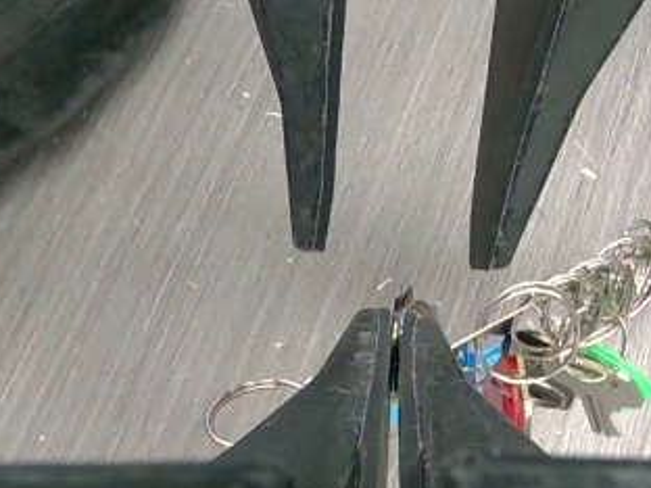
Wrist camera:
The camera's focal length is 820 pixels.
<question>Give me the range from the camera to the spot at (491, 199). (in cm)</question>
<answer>14.8cm</answer>
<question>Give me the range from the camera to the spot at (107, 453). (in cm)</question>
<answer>40.5cm</answer>
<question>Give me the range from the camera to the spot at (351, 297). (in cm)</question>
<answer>41.9cm</answer>
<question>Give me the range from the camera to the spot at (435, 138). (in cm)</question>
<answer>44.4cm</answer>
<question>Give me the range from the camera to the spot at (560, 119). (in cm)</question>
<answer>13.0cm</answer>
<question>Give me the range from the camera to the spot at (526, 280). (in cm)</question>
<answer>41.5cm</answer>
